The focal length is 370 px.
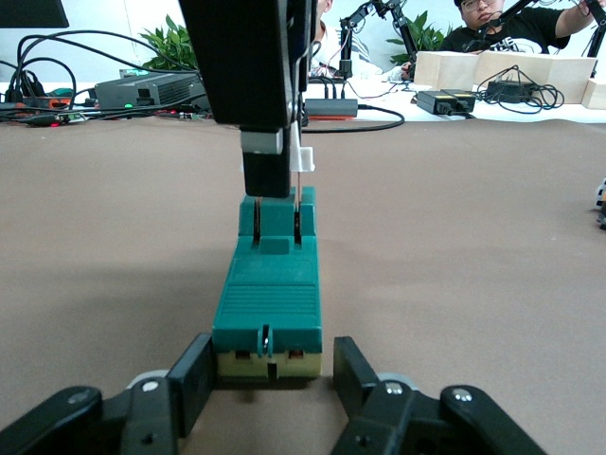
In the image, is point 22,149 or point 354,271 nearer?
point 354,271

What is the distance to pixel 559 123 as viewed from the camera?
1.903 feet

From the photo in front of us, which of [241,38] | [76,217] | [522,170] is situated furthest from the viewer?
[522,170]

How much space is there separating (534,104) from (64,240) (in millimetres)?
879

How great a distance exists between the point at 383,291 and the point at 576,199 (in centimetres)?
23.0

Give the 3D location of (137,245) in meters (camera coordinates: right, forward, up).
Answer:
(-0.115, 0.251, -0.010)

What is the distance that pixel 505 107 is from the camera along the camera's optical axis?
730 mm

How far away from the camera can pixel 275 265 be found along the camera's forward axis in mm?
176

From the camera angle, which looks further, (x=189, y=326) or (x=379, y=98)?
(x=379, y=98)

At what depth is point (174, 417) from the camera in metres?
0.090

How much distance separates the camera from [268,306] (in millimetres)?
151

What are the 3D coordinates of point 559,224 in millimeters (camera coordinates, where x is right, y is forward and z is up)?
(191, 274, 6)

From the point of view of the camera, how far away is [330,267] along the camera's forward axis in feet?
0.743

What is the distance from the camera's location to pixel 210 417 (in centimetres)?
13.7

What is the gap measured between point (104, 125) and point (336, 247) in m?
0.527

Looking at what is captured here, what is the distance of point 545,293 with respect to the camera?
20.1cm

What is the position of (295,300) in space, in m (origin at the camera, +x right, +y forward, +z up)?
(-0.004, 0.155, -0.029)

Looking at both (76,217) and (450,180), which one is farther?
(450,180)

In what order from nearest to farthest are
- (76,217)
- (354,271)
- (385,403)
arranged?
(385,403) < (354,271) < (76,217)

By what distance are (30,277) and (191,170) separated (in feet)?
0.659

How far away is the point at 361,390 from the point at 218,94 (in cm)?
11.3

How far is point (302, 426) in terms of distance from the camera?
0.134 meters

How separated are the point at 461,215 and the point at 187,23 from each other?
24.1 cm
